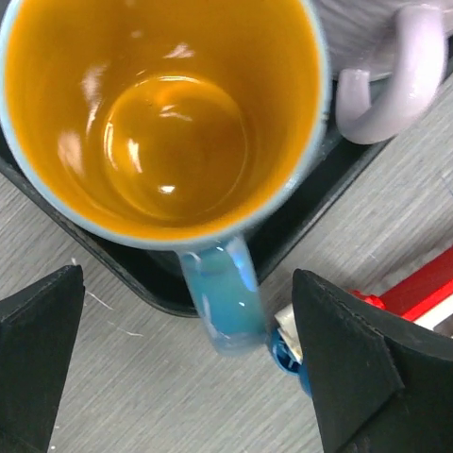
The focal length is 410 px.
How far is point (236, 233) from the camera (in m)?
0.10
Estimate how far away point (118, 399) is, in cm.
22.2
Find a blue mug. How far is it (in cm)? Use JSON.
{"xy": [180, 160], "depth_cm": 19.4}
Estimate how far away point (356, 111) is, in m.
0.19
